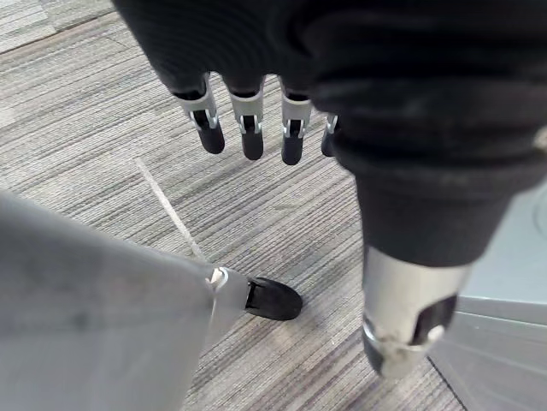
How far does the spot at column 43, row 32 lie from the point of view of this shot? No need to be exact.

52 centimeters

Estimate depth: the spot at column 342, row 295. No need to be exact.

52 centimeters

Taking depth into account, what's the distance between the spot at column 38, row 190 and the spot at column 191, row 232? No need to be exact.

27 centimeters

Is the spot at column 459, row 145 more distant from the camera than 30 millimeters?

yep

